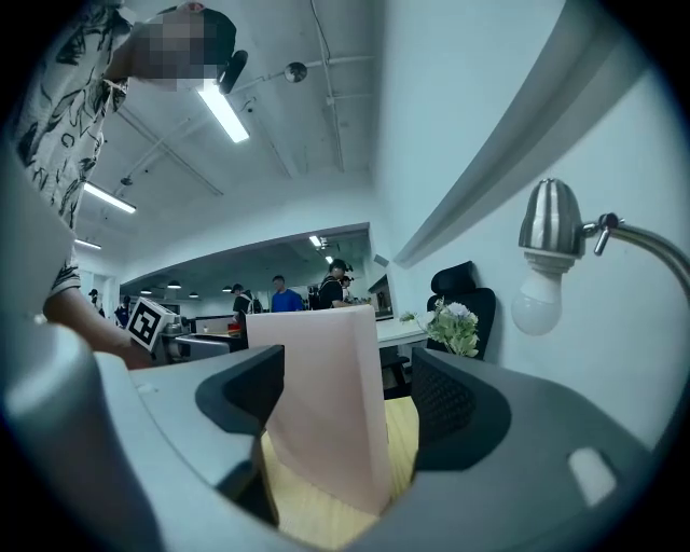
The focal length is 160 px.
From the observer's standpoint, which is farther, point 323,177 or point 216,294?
point 216,294

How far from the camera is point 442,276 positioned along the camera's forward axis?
943mm

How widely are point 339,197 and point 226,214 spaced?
209.8 centimetres

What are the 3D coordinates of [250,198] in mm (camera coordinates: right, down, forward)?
(-1661, -1290, 2542)

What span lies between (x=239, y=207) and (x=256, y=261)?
3.058 m

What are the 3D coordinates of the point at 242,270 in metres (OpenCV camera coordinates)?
(-3.652, -0.045, 5.305)

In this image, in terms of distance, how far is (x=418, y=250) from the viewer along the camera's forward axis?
1520 mm

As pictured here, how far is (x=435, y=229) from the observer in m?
1.104

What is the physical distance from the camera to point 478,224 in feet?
2.238

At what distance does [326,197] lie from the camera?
7.877 feet

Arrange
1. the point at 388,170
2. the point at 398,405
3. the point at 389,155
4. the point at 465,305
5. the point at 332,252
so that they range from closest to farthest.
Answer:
the point at 398,405 < the point at 465,305 < the point at 389,155 < the point at 388,170 < the point at 332,252

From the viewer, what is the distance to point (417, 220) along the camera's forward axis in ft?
3.580

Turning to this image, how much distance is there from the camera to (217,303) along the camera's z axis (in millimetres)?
5404

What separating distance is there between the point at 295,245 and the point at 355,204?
3.263m

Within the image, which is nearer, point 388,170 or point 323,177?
point 388,170

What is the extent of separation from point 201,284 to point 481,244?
26.701ft

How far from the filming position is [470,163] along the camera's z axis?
474 millimetres

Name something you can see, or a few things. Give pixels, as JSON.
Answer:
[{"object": "box", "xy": [330, 399]}]
